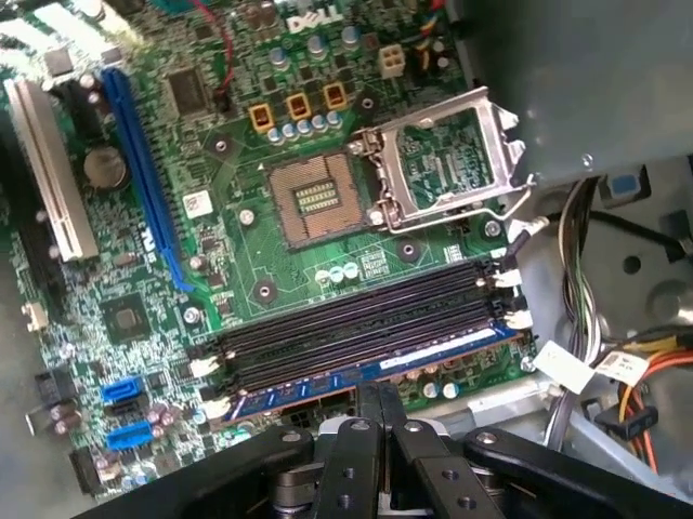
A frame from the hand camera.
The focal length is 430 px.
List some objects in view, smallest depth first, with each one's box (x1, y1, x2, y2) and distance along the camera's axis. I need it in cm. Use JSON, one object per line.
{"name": "orange wire", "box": [631, 352, 693, 474], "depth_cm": 17.9}
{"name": "blue RAM stick", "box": [224, 323, 521, 421], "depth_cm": 18.9}
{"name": "blue RAM stick", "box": [102, 68, 194, 292], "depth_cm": 20.0}
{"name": "red wire", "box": [191, 0, 233, 90], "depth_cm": 20.5}
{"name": "black cable bundle", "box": [547, 177, 600, 450], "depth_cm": 20.6}
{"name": "green motherboard", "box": [0, 0, 534, 496], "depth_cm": 20.7}
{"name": "blue RAM stick", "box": [101, 377, 143, 403], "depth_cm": 20.9}
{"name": "blue RAM stick", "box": [106, 421, 154, 451], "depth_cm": 21.4}

